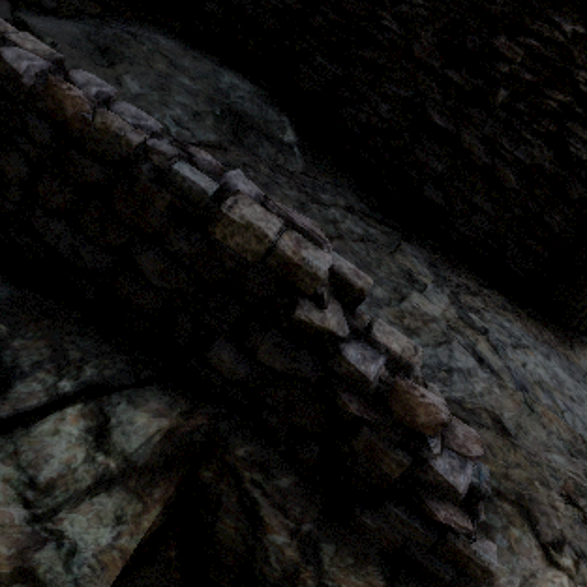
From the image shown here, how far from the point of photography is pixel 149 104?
13.1 ft

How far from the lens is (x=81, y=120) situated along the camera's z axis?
2096 mm

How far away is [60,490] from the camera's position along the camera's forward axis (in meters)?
2.01

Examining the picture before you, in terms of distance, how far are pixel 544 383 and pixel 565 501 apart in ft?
3.04

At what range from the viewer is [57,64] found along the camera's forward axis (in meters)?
2.23

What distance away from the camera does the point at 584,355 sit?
4.56 meters

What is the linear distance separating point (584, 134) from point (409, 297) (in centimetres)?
181

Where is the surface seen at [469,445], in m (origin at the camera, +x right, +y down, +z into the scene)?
(0.63, 0.52, 2.46)

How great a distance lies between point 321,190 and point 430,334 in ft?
4.62

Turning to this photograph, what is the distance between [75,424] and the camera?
2143 mm

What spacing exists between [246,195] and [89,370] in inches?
35.0

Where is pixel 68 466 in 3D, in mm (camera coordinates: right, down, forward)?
(-759, 547, 2068)

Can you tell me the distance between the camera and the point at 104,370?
7.63 ft

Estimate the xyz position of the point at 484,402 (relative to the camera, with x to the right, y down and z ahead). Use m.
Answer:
(1.01, 0.54, 3.60)

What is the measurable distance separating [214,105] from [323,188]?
1064mm

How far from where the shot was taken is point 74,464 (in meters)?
2.08

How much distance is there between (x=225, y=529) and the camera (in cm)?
260

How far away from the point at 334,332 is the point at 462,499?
29.7 inches
